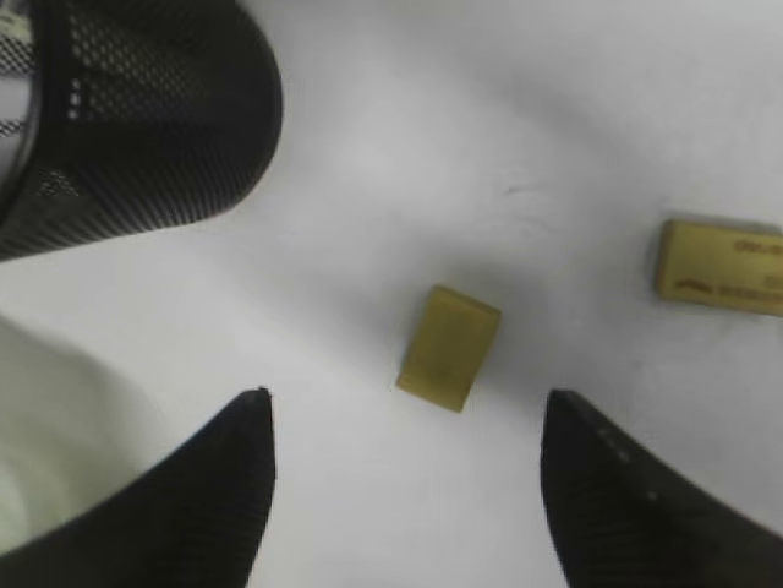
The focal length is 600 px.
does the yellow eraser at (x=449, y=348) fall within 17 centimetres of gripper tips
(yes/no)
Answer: Yes.
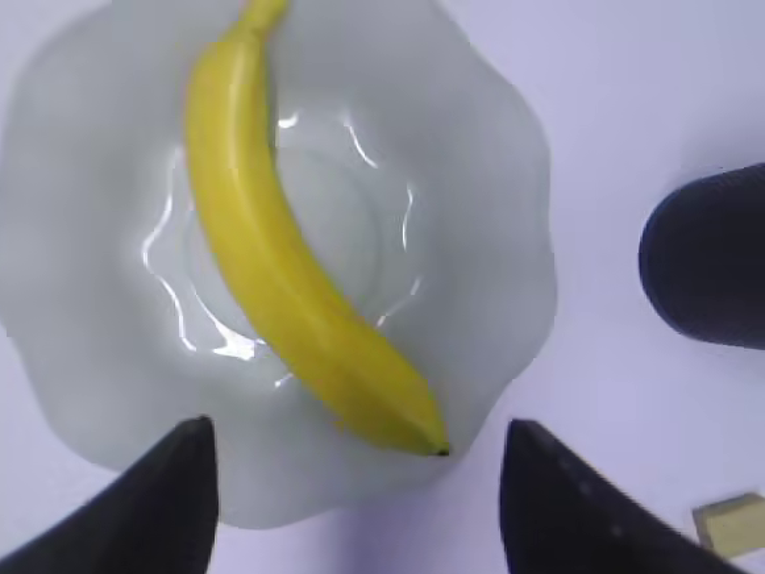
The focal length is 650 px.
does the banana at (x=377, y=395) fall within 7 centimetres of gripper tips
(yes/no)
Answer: No.
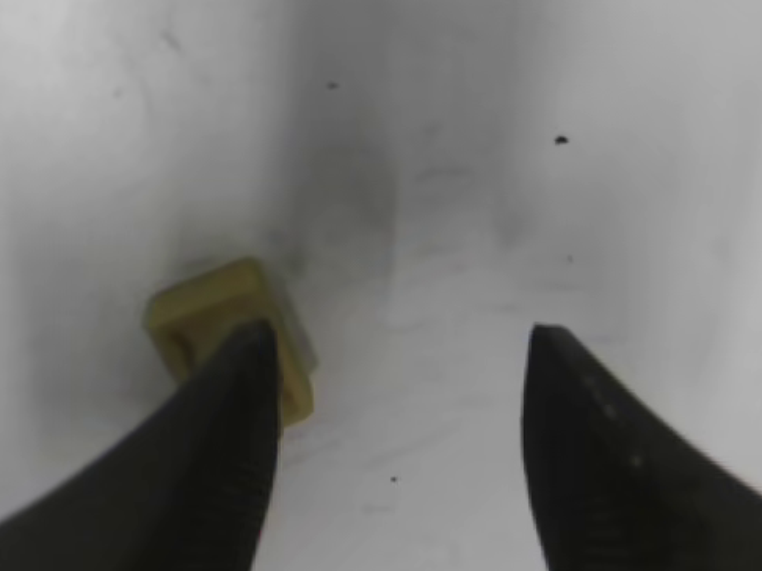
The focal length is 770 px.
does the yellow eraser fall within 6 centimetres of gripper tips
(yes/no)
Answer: Yes.
